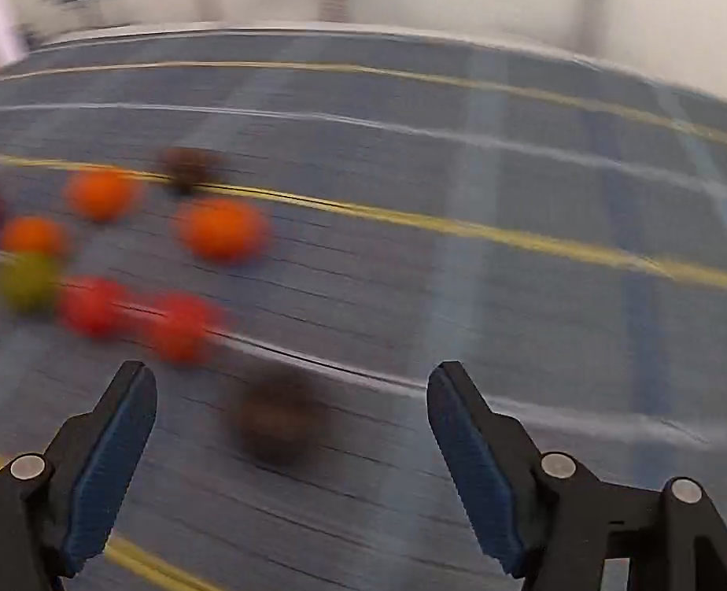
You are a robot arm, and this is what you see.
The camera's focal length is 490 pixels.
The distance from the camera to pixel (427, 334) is 8.8 in.
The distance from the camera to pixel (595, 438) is 7.3 in.
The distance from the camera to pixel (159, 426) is 7.4 in.
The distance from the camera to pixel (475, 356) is 8.5 in.
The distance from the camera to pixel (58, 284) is 8.6 in.
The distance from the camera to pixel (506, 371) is 8.3 in.
